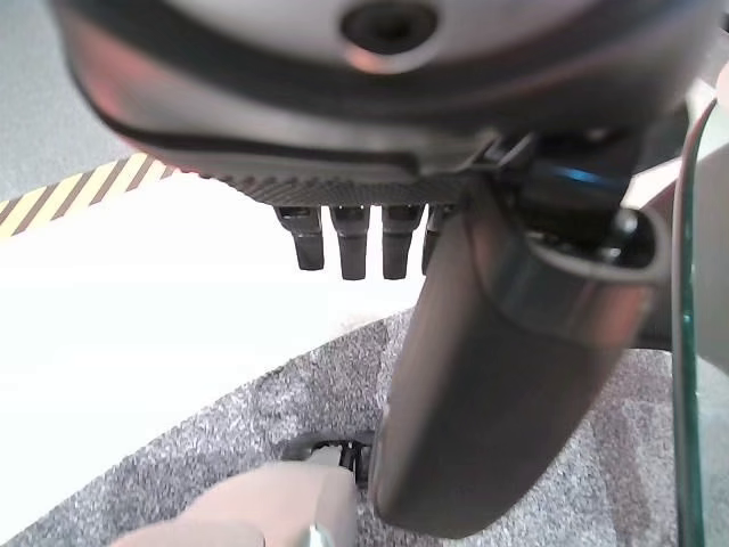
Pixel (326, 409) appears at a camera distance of 46.4 centimetres.
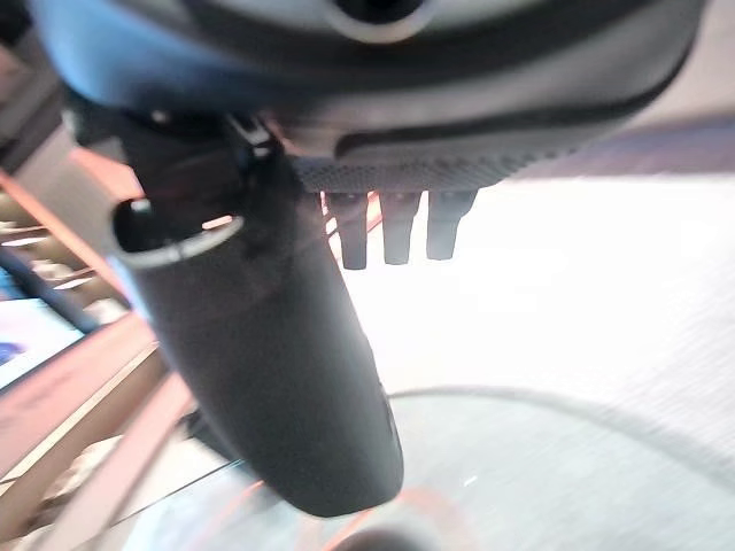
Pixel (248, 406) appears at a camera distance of 6.5 centimetres.
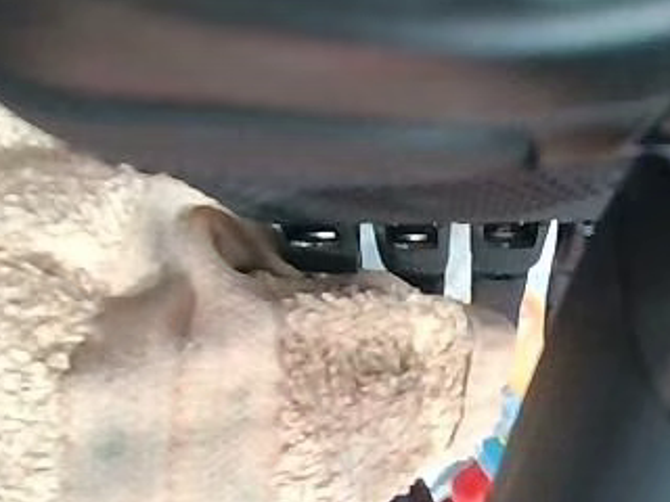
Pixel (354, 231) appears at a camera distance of 11.3 centimetres.
